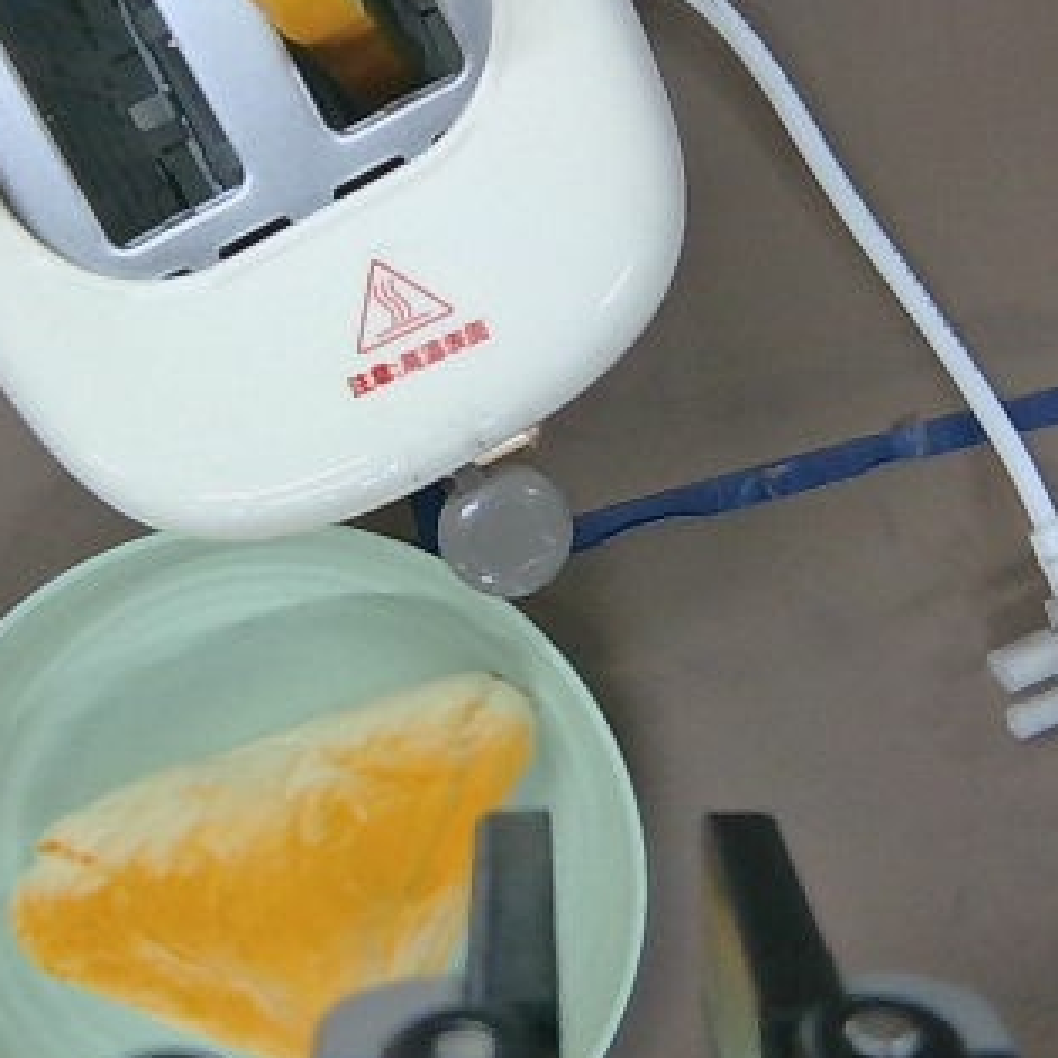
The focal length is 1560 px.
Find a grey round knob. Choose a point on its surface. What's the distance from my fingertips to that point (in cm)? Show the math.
Where the fingertips would meet: at (626, 922), depth ≈ 16.0 cm
Grey round knob: at (507, 523), depth ≈ 28.6 cm
Forward = object depth - fingertip depth = 28.6 - 16.0 = 12.6 cm
Right of the fingertips ≈ -1.3 cm
Down from the fingertips ≈ -2.6 cm
Total distance = sqrt(forward^2 + right^2 + down^2) = sqrt(12.6^2 + (-1.3)^2 + (-2.6)^2) = 12.9 cm
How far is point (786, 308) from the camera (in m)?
0.422
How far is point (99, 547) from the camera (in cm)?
42.4
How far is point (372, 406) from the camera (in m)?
0.264
